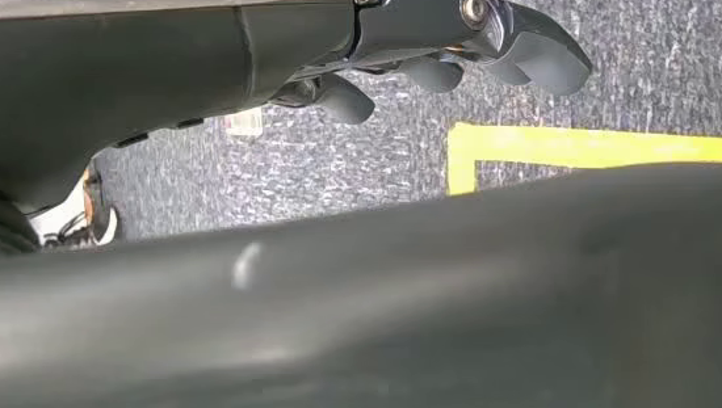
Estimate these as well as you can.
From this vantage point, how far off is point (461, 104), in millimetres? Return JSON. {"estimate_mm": 748}
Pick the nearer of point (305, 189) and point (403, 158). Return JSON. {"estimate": "point (403, 158)"}
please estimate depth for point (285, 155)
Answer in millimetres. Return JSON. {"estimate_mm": 1050}
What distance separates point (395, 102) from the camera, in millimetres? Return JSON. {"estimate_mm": 833}
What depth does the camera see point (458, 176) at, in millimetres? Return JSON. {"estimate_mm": 768}
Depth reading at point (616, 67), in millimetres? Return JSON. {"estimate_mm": 587}
